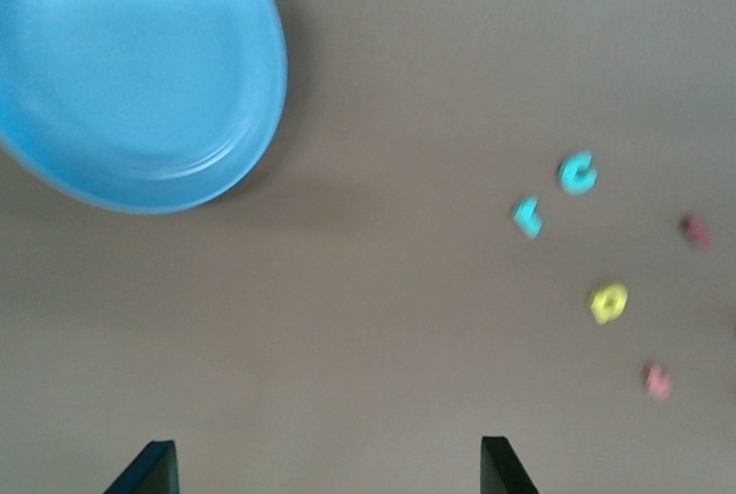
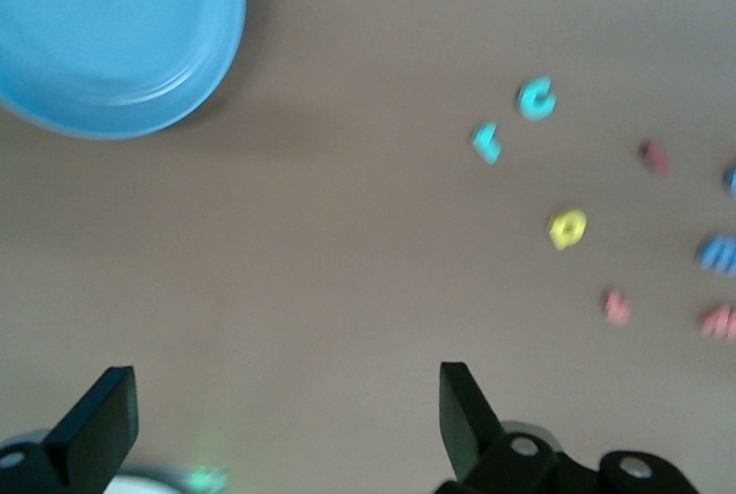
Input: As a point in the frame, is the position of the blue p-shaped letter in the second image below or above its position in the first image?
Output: above
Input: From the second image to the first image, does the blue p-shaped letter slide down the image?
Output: yes
